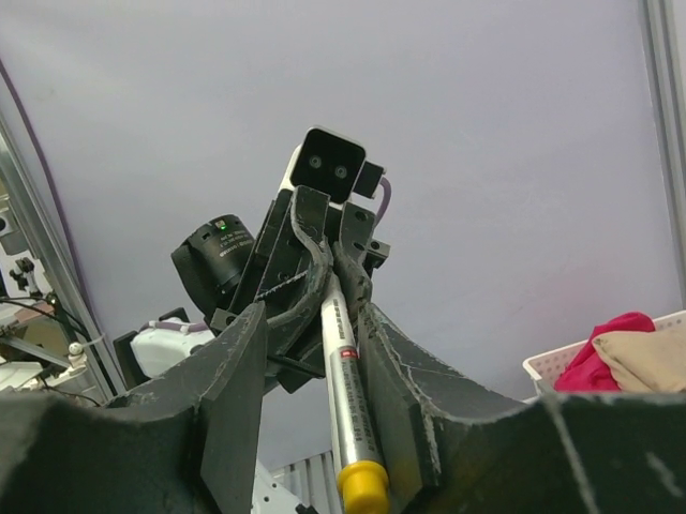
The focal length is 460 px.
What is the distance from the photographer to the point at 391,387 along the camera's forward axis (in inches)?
3.34

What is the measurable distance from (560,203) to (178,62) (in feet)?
2.167

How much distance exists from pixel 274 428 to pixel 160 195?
1.486ft

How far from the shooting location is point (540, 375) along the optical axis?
779mm

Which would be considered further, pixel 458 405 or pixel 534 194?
pixel 534 194

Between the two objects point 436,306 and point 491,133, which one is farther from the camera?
point 436,306

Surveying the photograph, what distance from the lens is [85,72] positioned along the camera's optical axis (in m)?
0.664

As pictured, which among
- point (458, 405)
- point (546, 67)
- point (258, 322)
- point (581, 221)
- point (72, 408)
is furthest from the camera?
point (581, 221)

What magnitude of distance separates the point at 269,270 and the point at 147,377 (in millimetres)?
373

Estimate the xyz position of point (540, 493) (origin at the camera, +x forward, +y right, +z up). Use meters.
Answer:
(0.035, 0.014, -0.017)

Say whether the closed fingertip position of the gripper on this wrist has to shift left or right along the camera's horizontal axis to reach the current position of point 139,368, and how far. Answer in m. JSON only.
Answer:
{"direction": "left", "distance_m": 0.230}

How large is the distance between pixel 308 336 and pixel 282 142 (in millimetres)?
562

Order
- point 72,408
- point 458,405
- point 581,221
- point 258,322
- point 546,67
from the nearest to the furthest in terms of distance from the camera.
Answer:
point 72,408 → point 458,405 → point 258,322 → point 546,67 → point 581,221

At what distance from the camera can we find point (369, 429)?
0.102m

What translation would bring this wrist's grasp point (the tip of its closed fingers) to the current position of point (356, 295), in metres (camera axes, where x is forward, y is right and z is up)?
(0.024, 0.015, 0.003)

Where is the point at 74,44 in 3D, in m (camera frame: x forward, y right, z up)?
(0.655, -0.395, 0.313)

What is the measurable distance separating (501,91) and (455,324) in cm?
39.7

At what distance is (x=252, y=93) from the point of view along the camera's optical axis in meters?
0.702

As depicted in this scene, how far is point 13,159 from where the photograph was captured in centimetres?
65.7

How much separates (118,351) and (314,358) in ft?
1.309

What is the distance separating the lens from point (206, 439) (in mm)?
68

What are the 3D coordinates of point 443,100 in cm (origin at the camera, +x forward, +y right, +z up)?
(74.5, 15.8, 24.9)

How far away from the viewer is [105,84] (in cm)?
67.1

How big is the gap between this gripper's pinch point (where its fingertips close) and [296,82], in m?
0.630

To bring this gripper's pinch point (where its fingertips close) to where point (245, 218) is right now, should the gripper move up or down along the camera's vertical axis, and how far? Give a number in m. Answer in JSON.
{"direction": "up", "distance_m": 0.078}

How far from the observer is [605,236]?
2.734 feet
